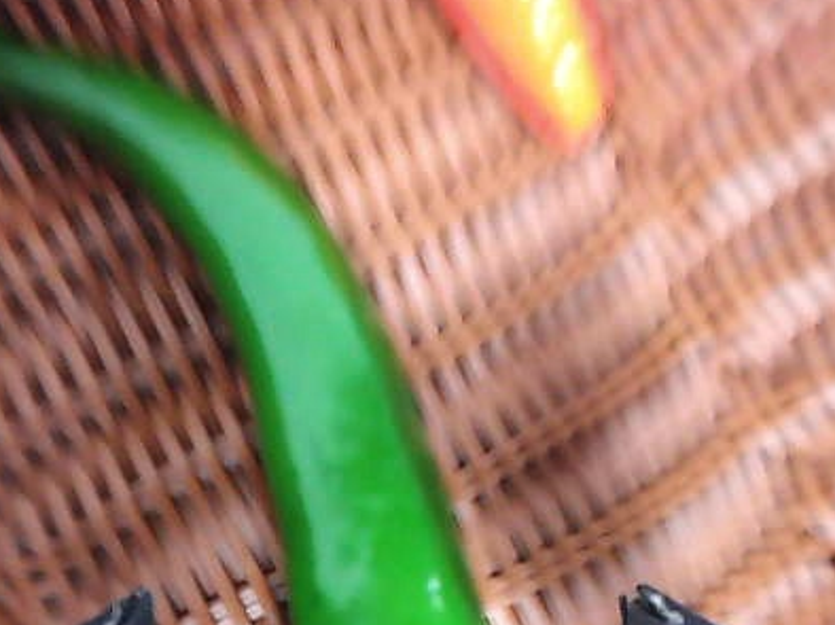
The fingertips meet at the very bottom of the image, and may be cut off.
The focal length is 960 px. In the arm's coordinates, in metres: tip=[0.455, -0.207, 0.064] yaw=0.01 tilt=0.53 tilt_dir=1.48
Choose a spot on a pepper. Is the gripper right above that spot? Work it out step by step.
Pepper: at (338, 492)
Going straight down, the gripper lands at: (392, 621)
Error right in the image: about -0.007 m
Error up in the image: about 0.018 m
Image right, in the arm's axes = (cos(yaw), sin(yaw)) = (cos(0.01), sin(0.01)) = (1.000, 0.010)
Image up, in the arm's axes = (-sin(yaw), cos(yaw)) = (-0.010, 1.000)
Move = error right * image right + error up * image up = -0.007 * (1.000, 0.010) + 0.018 * (-0.010, 1.000) = (-0.007, 0.018) m
New position = tip + move = (0.455, -0.207) + (-0.007, 0.018) = (0.448, -0.189) m
Length of the move = sqrt((-0.007)^2 + 0.018^2) = 0.019 m
Lined up (within 0.02 m)? 0.019 < 0.02, so yes
